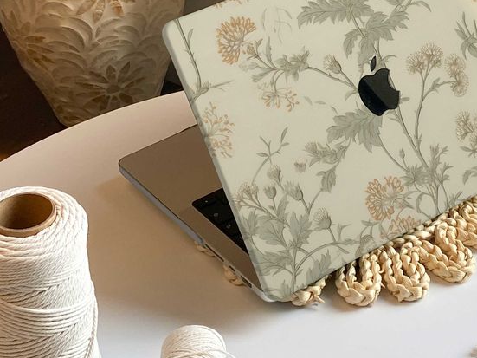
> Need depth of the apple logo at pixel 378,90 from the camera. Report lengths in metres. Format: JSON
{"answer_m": 1.101}
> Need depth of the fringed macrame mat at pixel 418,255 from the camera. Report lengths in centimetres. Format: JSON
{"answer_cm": 107.6}
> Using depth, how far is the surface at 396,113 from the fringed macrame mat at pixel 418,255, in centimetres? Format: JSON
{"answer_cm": 11.6}
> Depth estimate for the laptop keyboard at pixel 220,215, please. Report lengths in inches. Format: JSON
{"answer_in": 43.6}
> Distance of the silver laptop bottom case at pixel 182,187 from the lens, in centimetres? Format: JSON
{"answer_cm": 114.9}
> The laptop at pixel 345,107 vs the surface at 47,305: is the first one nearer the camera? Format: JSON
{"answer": false}
